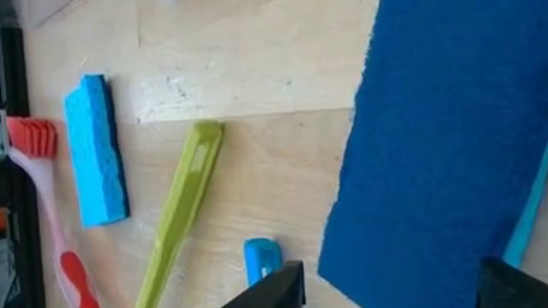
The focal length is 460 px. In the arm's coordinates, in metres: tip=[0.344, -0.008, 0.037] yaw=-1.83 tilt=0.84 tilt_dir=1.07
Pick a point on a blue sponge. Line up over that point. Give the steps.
Blue sponge: pixel (486, 38)
Where the gripper would land: (451, 253)
Error right in the picture ≈ 0.005 m
Error up in the picture ≈ 0.058 m
Picture right, in the arm's axes = (cos(yaw), sin(yaw)) = (cos(-1.83), sin(-1.83)) = (-0.256, -0.967)
Picture up, in the arm's axes = (-sin(yaw), cos(yaw)) = (0.967, -0.256)
Move = error right × picture right + error up × picture up = 0.005 × (-0.256, -0.967) + 0.058 × (0.967, -0.256) = (0.055, -0.020) m
Target = tip + move = (0.344, -0.008) + (0.055, -0.020) = (0.399, -0.028) m
Length of the move = √(0.055² + (-0.020)²) = 0.059 m
Lined up to begin with (within 0.02 m)? 0.059 ≥ 0.02, so no
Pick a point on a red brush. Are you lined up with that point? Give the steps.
Red brush: pixel (34, 133)
Where the gripper would land: (451, 253)
Error right in the picture ≈ -0.429 m
Error up in the picture ≈ 0.022 m
Picture right, in the arm's axes = (cos(yaw), sin(yaw)) = (cos(-1.83), sin(-1.83)) = (-0.256, -0.967)
Picture up, in the arm's axes = (-sin(yaw), cos(yaw)) = (0.967, -0.256)
Move = error right × picture right + error up × picture up = -0.429 × (-0.256, -0.967) + 0.022 × (0.967, -0.256) = (0.131, 0.409) m
Target = tip + move = (0.344, -0.008) + (0.131, 0.409) = (0.475, 0.401) m
Length of the move = √(0.131² + 0.409²) = 0.429 m
Lined up (within 0.02 m)? 0.429 ≥ 0.02, so no
